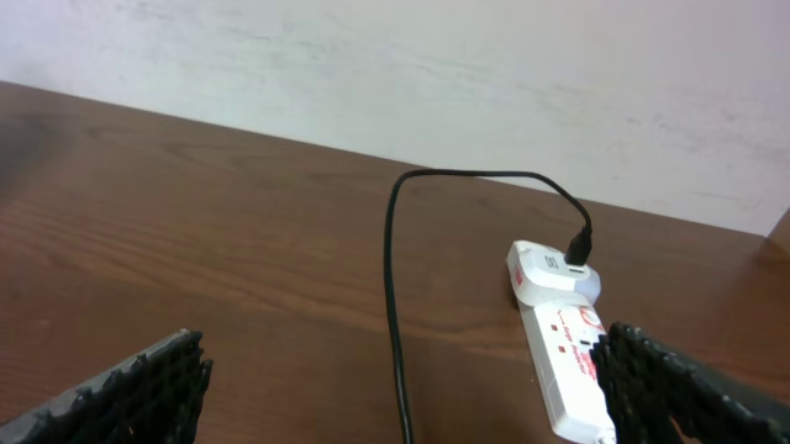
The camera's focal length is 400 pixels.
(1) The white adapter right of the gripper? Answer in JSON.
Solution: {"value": true}
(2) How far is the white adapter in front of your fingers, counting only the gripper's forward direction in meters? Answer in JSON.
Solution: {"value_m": 0.207}
